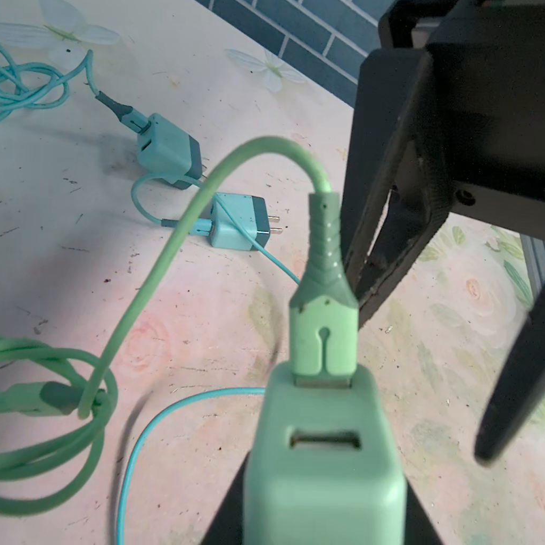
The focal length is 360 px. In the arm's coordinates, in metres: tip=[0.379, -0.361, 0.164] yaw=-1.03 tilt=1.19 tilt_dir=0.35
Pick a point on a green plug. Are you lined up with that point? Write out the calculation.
Green plug: pixel (324, 304)
Spot straight below the gripper: (312, 463)
Gap right in the image ≈ -0.016 m, ignoring height (the point only appears right of the landing spot because of the viewpoint)
Gap up in the image ≈ 0.018 m
Image right, in the arm's axes = (cos(yaw), sin(yaw)) = (cos(-1.03), sin(-1.03)) = (0.515, -0.857)
Image up, in the arm's axes = (-sin(yaw), cos(yaw)) = (0.857, 0.515)
Move = gap right × image right + gap up × image up = -0.016 × (0.515, -0.857) + 0.018 × (0.857, 0.515) = (0.007, 0.023) m
Target = tip + move = (0.379, -0.361) + (0.007, 0.023) = (0.386, -0.338) m
Length of the move = √(0.007² + 0.023²) = 0.024 m
Lined up (within 0.02 m)? 0.024 ≥ 0.02, so no
